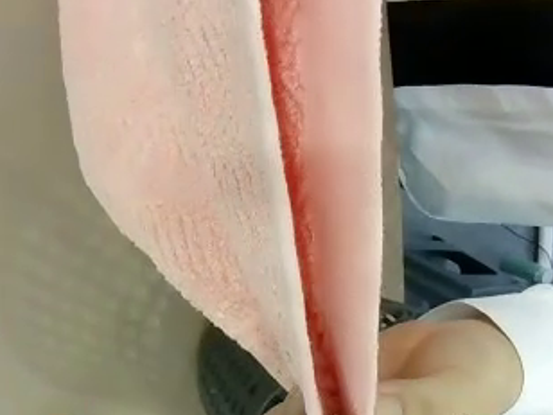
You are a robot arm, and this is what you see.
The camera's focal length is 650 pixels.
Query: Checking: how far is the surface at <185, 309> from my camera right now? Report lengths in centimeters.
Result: 63.8 cm.
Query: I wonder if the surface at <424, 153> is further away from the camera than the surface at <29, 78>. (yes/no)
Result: Yes.
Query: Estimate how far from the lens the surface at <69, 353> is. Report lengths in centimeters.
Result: 59.5 cm.
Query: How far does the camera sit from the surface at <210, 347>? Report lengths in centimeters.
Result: 62.9 cm.
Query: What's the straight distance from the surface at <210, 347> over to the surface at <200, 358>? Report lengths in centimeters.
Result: 2.8 cm.
